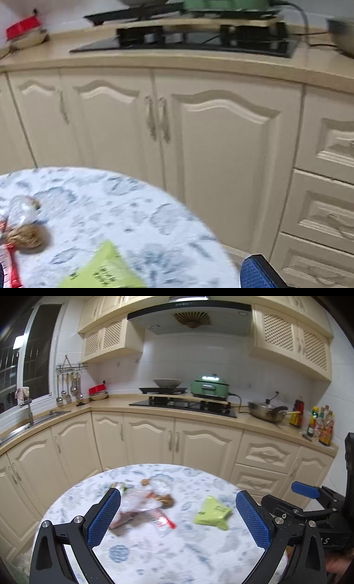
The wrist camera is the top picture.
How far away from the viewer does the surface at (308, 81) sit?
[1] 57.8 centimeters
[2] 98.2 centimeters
[1]

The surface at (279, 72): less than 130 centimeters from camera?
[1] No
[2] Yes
[2]

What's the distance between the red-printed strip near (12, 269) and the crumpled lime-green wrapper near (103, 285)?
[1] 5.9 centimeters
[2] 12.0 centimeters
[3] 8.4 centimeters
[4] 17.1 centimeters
[2]

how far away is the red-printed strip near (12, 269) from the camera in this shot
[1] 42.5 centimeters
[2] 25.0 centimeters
[2]

